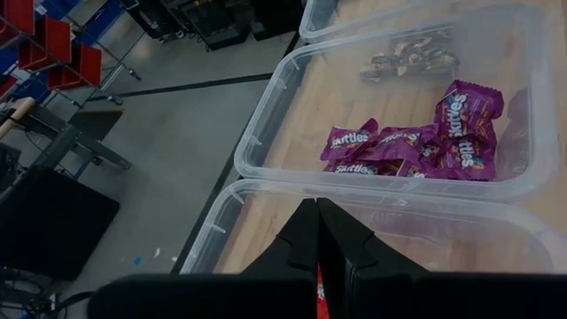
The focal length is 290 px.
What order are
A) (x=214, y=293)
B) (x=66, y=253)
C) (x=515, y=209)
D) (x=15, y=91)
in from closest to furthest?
(x=214, y=293)
(x=515, y=209)
(x=66, y=253)
(x=15, y=91)

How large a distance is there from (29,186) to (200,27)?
6.402ft

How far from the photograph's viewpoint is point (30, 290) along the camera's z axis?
1.99 m

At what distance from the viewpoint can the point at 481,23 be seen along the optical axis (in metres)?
0.26

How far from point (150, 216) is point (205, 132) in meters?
0.72

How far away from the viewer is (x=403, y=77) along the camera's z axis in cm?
43.3

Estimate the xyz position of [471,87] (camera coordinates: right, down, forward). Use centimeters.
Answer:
(19.3, -7.7, 29.5)

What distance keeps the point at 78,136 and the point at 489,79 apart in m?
2.61

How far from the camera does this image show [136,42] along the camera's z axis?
14.089 feet

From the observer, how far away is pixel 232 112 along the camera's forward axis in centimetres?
218.5

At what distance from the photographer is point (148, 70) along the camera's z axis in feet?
11.70

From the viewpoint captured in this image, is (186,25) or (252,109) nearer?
(252,109)

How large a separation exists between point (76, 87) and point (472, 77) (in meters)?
3.86

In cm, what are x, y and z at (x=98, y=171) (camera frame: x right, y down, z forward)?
(-175.4, 8.9, 267.5)

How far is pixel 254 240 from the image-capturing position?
0.41 m

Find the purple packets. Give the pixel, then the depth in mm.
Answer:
(416,141), 327 mm

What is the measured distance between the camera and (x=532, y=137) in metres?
0.18

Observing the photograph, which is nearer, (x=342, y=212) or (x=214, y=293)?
(x=214, y=293)
